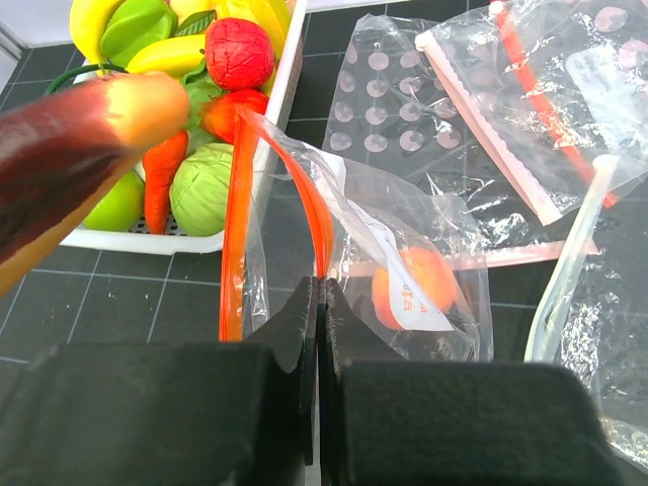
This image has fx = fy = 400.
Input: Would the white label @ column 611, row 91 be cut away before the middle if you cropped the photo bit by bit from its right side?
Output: Yes
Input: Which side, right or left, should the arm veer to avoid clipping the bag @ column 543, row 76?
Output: Left
